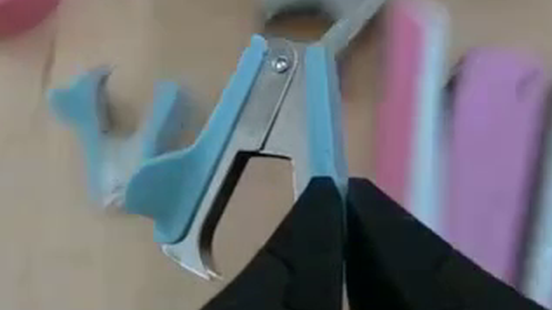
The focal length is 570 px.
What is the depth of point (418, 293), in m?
0.064
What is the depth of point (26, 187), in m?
0.239
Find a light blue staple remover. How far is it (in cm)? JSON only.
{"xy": [276, 119], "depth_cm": 12.9}
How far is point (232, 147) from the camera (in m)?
0.129
